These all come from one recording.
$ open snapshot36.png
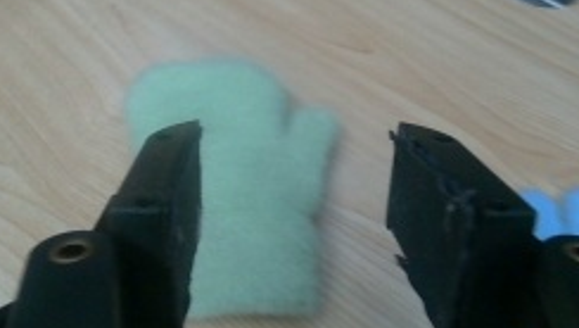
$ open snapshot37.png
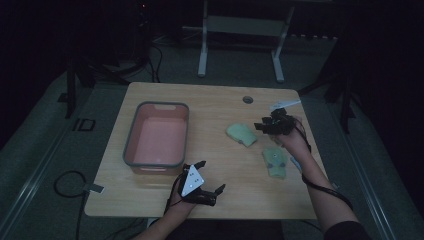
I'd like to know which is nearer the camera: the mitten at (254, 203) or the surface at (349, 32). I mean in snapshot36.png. mitten at (254, 203)
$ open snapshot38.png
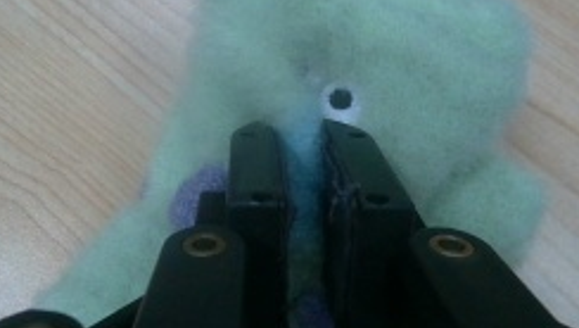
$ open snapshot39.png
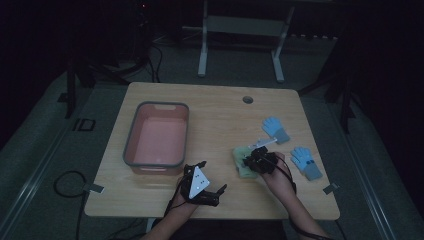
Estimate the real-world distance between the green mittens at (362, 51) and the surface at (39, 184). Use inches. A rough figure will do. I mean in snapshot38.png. 4
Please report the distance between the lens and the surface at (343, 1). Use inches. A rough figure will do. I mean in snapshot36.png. 11
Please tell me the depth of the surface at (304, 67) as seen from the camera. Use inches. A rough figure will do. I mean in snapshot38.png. 4
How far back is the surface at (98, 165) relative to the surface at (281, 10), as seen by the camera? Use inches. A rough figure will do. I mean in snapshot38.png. 2
